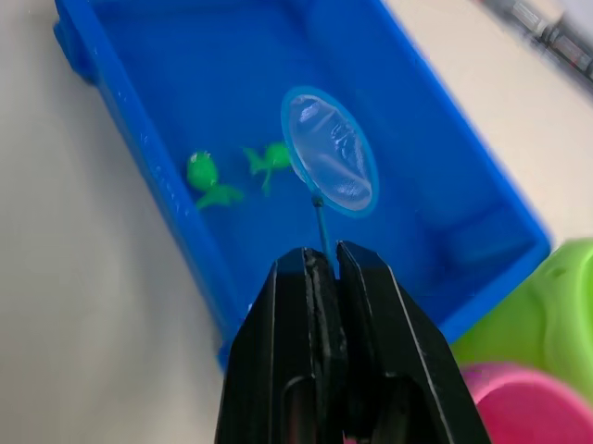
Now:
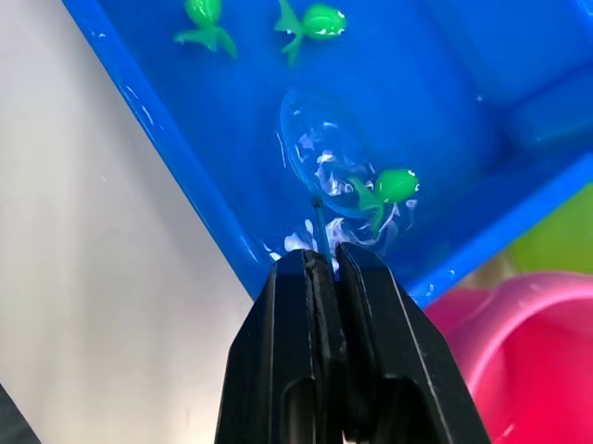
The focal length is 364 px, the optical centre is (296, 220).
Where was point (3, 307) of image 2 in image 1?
out of view
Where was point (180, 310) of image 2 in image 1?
[147, 396]
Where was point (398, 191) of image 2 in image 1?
hidden
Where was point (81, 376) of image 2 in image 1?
out of view
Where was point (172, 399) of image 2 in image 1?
out of view
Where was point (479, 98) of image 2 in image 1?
[425, 219]
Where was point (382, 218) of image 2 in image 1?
hidden
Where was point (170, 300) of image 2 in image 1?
[139, 384]
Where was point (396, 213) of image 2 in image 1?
hidden
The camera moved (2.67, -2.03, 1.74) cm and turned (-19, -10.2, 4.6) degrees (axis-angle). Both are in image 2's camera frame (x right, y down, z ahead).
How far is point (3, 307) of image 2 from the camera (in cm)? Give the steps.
Match in image 1: out of view, so can't triangulate
Estimated depth ≈ 17.8 cm
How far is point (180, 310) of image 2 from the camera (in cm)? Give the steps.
Match in image 1: (147, 396)
Lens distortion: small
Corrected for the turn = (147, 396) rotated by (19, 10.2, -4.6) degrees = (237, 266)
Shift in x = 237 − 180 = 57 px
Pixels from centre = 237 − 296 = -59 px
Depth = (focal length × move right − pixels from centre × move ahead) ÷ shift = (364 × 2.67 − (-59) × 1.74) ÷ 57 = (971.88 − (-102.66)) ÷ 57 = 1074.54 ÷ 57 = 18.9 cm
